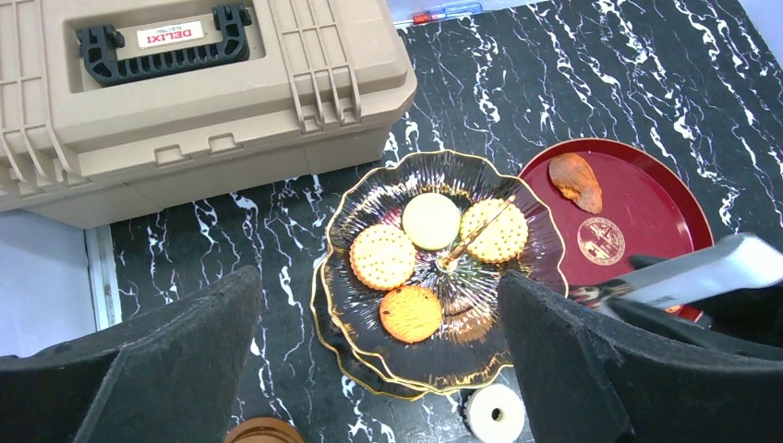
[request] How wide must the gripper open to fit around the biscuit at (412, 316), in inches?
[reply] I'd say 1.7 in.
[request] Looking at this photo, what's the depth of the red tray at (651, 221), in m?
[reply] It's about 0.583 m away.
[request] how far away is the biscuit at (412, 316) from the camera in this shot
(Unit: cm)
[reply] Close to 27.7 cm.
